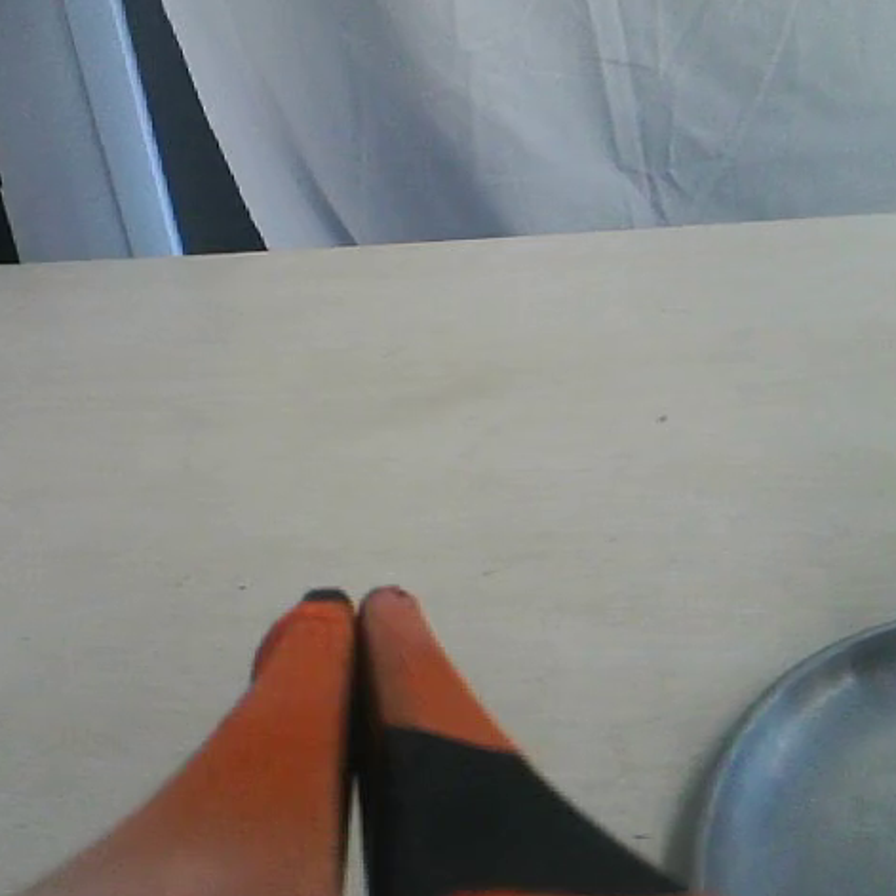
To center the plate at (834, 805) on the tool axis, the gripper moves 135 mm to the right and 128 mm down.
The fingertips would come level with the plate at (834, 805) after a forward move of 110 mm.
